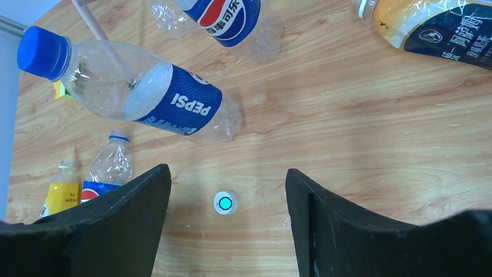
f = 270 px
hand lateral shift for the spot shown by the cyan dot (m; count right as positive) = -0.009
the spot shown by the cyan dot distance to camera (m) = 0.330
